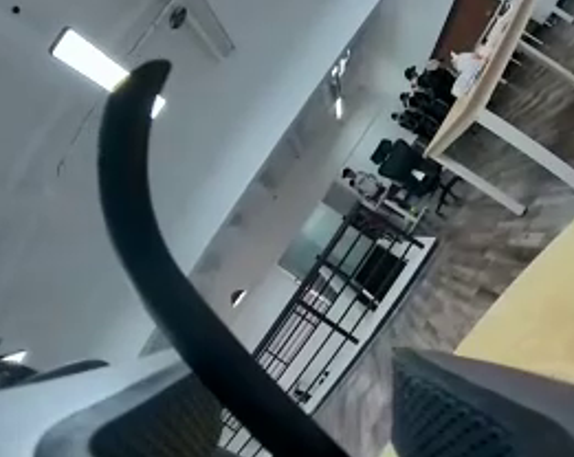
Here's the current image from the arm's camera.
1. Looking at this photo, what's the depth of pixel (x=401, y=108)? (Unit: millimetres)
~4787 mm
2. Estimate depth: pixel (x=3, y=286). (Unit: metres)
~3.53 m
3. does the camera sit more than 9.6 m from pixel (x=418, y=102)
no
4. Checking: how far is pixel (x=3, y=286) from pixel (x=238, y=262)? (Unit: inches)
~134 in
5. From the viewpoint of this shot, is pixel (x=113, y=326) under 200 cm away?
no
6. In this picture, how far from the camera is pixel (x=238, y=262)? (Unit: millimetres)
~5450 mm
